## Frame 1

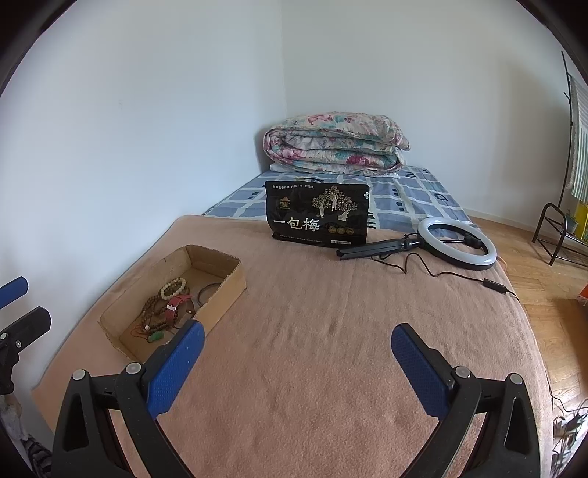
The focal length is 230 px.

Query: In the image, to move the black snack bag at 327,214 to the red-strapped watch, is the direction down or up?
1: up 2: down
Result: 2
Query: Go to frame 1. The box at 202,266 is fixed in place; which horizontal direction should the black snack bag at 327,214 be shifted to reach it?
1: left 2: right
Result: 1
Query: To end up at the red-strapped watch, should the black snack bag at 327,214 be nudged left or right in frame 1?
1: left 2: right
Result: 1
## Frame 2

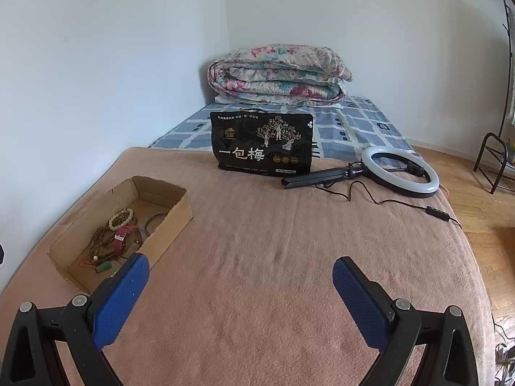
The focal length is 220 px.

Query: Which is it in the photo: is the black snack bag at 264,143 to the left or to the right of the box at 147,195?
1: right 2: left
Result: 1
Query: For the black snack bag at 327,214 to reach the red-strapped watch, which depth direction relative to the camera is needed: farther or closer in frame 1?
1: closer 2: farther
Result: 1
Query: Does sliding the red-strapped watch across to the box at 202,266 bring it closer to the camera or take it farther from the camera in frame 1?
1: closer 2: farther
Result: 2
